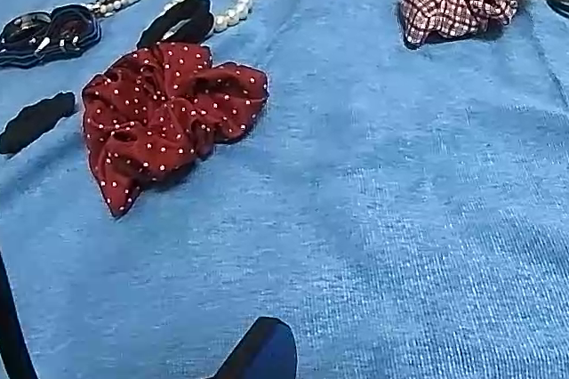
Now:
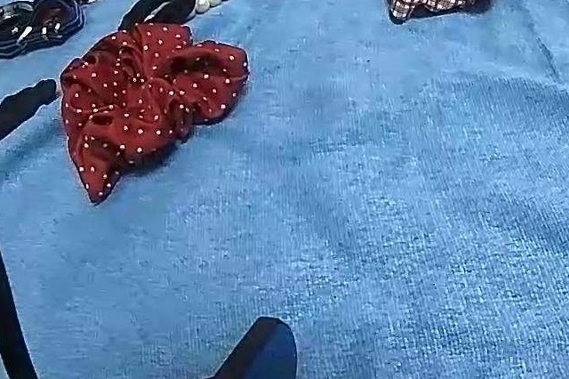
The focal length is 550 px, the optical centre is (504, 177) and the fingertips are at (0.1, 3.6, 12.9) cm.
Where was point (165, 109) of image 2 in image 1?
[187, 128]
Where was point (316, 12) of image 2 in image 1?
[334, 35]
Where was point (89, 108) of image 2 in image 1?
[111, 123]
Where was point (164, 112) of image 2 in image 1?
[186, 131]
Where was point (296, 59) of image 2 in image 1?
[315, 82]
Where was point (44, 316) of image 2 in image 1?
[68, 325]
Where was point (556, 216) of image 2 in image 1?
[564, 242]
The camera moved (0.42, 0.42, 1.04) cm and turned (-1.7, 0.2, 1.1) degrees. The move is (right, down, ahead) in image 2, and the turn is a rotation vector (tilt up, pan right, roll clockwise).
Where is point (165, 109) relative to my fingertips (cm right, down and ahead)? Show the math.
Match in image 1: (187, 128)
Lens distortion: too large to triangulate
Estimated depth ≈ 19.9 cm
Right of the camera ≈ -14.3 cm
Down from the camera ≈ -2.9 cm
Offset = (right, down, depth) - fingertips = (-14.3, -2.9, 19.9) - (0.1, 3.6, 12.9) = (-14.4, -6.5, 7.0) cm
Would closing now pinch that exact spot? no
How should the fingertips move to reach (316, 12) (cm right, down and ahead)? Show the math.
Match in image 1: (334, 35)
Lens distortion: too large to triangulate
Estimated depth ≈ 28.3 cm
Right of the camera ≈ -10.5 cm
Down from the camera ≈ -9.2 cm
Offset = (right, down, depth) - fingertips = (-10.5, -9.2, 28.3) - (0.1, 3.6, 12.9) = (-10.6, -12.8, 15.4) cm
Would closing now pinch that exact spot? no
